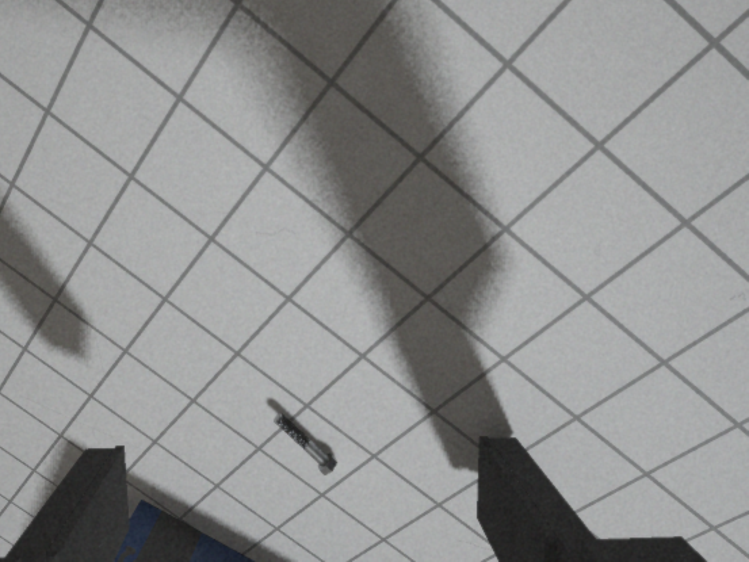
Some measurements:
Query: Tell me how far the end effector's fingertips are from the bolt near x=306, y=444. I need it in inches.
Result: I estimate 0.4 inches.
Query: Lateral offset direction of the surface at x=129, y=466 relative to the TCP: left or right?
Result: Left, that's it.
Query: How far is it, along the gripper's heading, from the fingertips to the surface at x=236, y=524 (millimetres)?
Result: Around 30 millimetres forward.
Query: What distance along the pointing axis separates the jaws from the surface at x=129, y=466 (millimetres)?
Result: Still 33 millimetres.
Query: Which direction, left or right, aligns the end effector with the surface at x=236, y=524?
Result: My answer: left.
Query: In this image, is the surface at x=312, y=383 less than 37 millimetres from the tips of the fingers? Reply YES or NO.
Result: YES.
